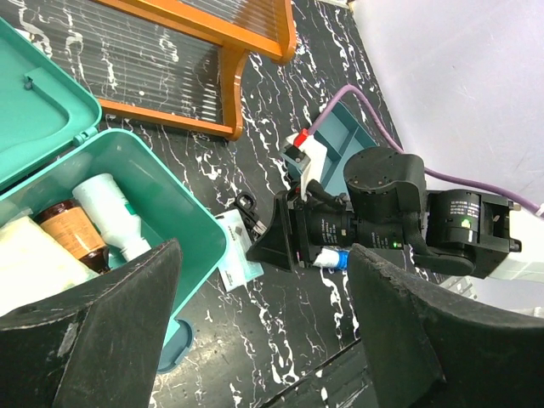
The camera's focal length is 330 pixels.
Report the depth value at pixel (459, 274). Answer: 32 centimeters.
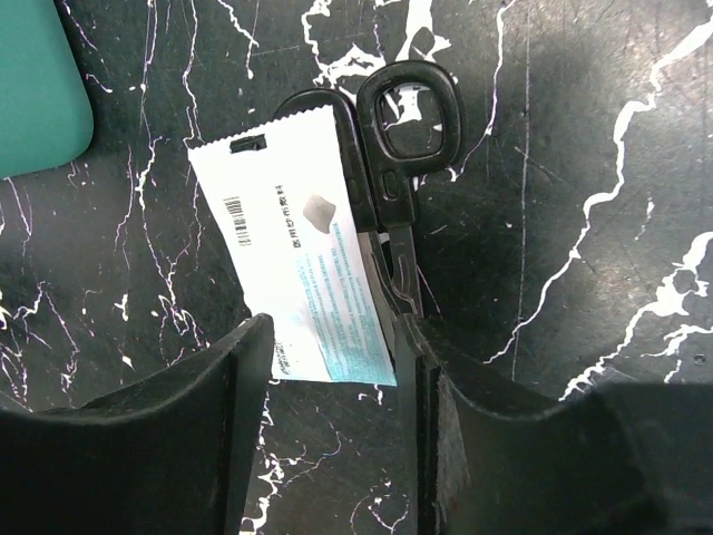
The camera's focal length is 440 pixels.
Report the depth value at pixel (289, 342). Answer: 18 centimeters.
